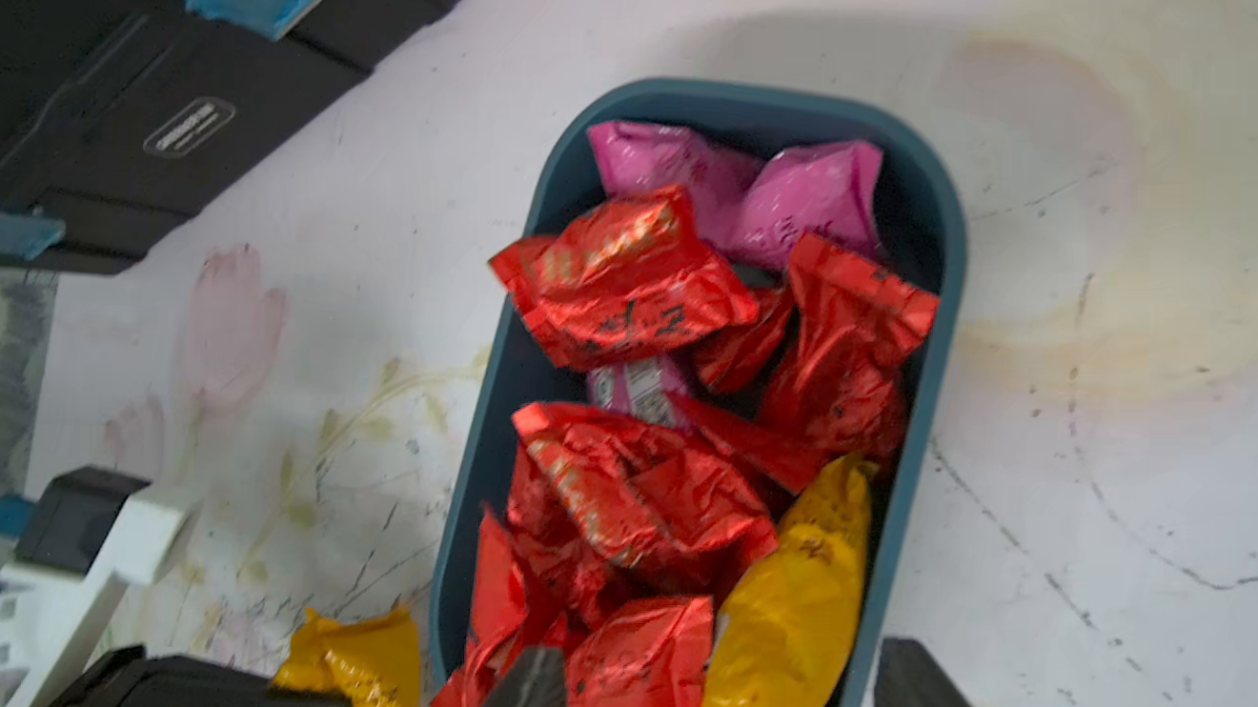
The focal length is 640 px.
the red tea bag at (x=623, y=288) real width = 5.4 centimetres.
